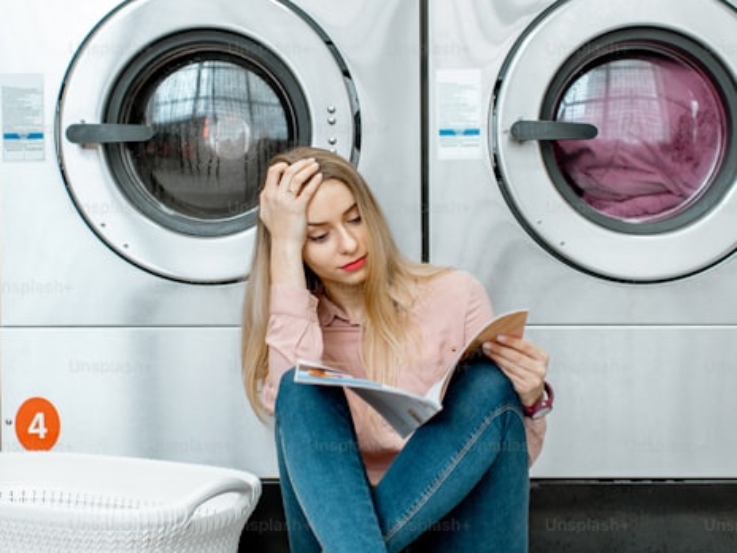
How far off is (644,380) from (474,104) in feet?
2.07

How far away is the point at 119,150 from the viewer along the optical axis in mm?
2184

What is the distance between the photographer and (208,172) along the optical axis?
2.22 meters

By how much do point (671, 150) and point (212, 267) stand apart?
3.03ft

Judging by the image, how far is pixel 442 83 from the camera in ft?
7.20

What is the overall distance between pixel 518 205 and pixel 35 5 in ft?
3.31

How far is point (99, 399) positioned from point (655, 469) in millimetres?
1093

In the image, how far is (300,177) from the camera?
5.80 ft

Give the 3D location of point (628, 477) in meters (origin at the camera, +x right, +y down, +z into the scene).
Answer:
(0.51, 0.39, 2.25)

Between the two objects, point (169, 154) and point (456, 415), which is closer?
point (456, 415)

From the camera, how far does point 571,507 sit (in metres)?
2.26

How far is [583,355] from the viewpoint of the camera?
223 cm

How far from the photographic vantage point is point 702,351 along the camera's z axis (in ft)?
7.33

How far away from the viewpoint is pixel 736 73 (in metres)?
2.19

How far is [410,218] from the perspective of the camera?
2206mm

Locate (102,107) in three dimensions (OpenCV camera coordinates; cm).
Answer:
(-51, -32, 216)

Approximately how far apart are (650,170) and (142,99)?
39.7 inches

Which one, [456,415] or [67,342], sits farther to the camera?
[67,342]

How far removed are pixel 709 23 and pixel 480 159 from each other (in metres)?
0.51

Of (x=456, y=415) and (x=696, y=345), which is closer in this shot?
(x=456, y=415)

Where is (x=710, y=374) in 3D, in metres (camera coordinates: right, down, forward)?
(0.67, 0.19, 2.24)
